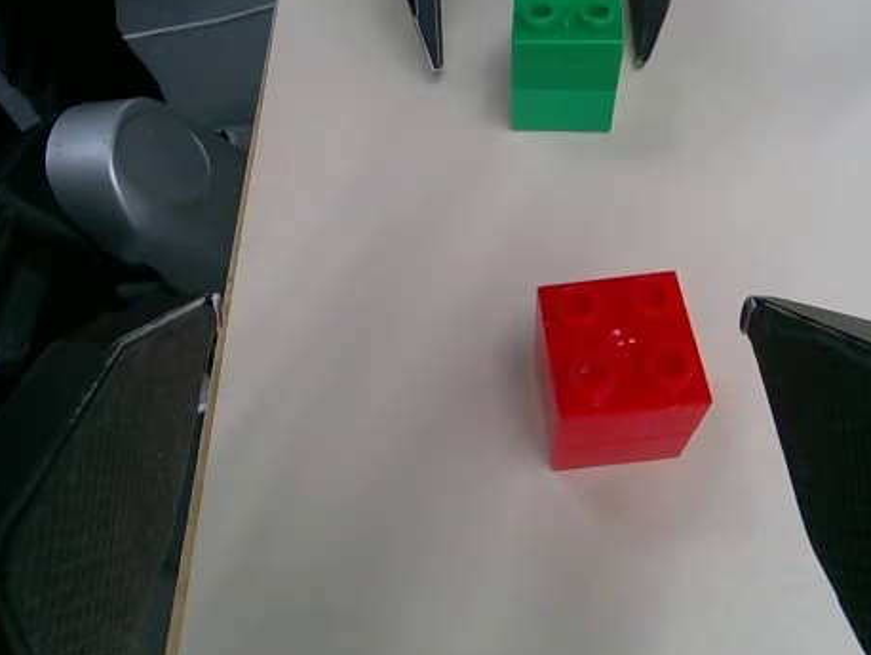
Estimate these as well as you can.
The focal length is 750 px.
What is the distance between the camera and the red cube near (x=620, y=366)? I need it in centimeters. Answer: That's 14.7 cm.
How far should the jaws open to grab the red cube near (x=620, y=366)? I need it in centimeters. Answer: The red cube near (x=620, y=366): about 3.1 cm.
